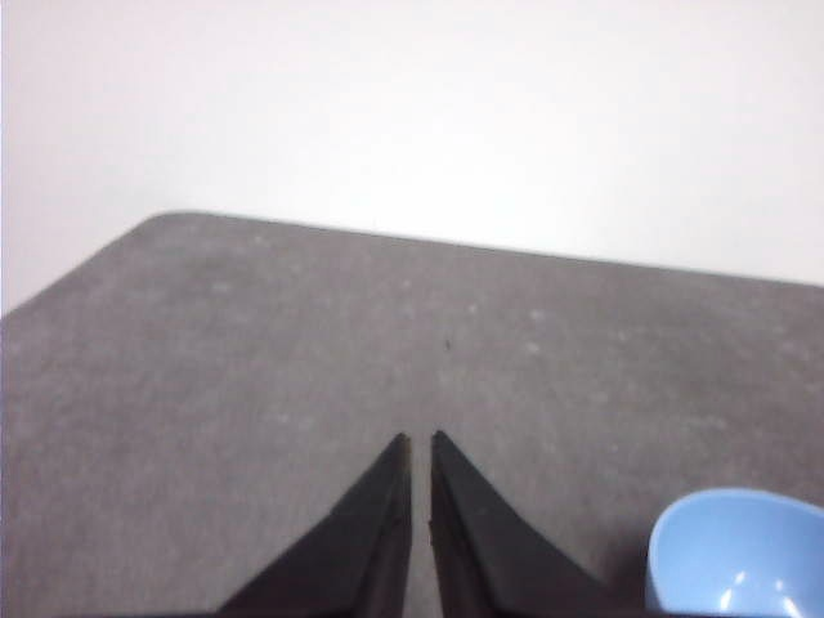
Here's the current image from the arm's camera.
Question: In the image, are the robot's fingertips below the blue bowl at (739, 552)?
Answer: No.

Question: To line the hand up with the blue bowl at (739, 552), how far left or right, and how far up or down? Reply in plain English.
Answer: It needs 6.2 in right and 5.7 in down.

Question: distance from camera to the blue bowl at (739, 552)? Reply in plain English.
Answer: About 11.5 in from the camera.

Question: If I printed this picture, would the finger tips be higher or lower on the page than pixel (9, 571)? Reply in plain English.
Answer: In the picture, the finger tips appear higher than pixel (9, 571).

